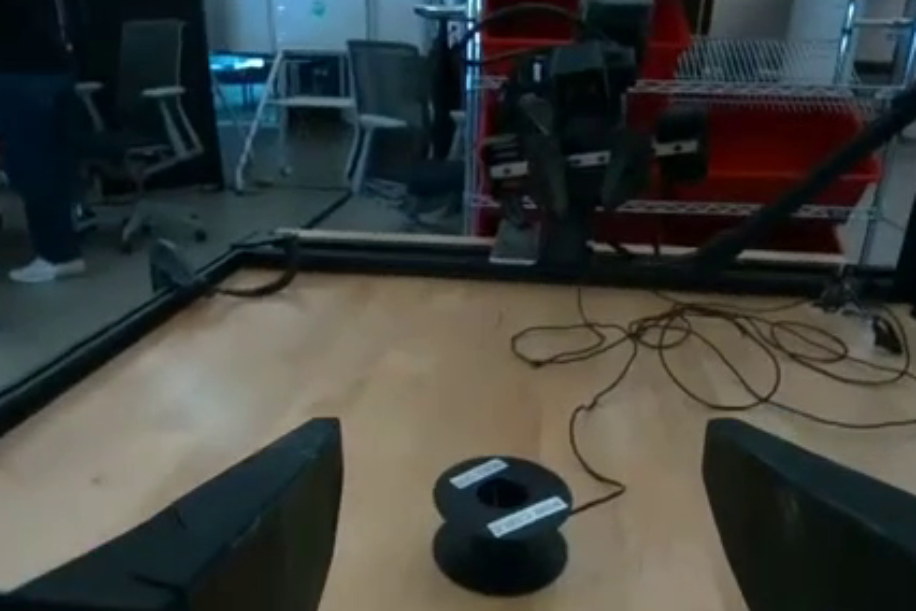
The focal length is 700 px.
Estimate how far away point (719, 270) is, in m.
0.738
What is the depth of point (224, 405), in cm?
49.2
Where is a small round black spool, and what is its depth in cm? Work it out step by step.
Position in the image: (502, 498)
Opposite edges: (499, 595), (504, 457)
Size in the image = √((504 − 499)² + (595 − 457)²) = 138 px
Real size ≈ 7.1 cm
Depth = focal length × real size ÷ size in the image = 700 × 7.1 ÷ 138 = 36.0 cm
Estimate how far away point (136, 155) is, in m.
3.540
